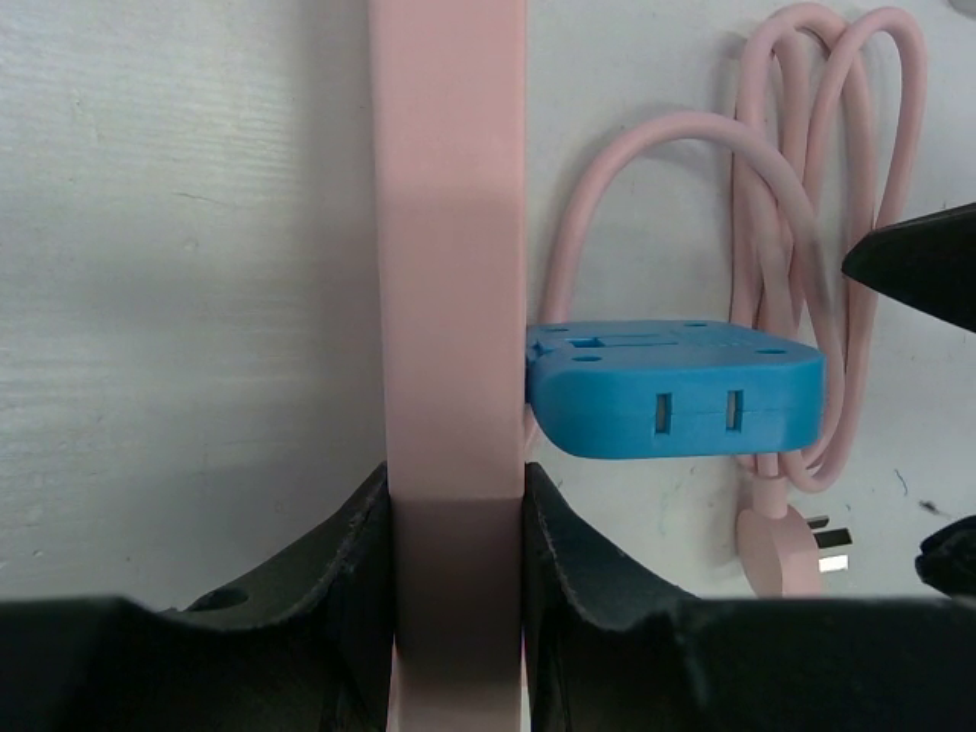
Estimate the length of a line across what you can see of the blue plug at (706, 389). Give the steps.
Actual span ≈ 5.3 cm
Endpoints: (526, 389), (824, 389)
Apparent span = 824 - 526 = 298 px
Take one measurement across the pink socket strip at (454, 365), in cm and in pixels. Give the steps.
Actual span ≈ 2.6 cm
Endpoints: (385, 366), (524, 365)
Apparent span = √((524 - 385)² + (366 - 365)²) = 139 px
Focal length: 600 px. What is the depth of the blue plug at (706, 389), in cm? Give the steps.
Depth = focal length · actual span / apparent span = 600 · 5.3 / 298 = 10.7 cm
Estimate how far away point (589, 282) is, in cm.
17.7
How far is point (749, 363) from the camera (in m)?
0.104
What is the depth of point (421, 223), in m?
0.105
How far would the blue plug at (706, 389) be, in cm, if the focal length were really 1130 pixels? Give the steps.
Depth = focal length · actual span / apparent span = 1130 · 5.3 / 298 = 20.1 cm
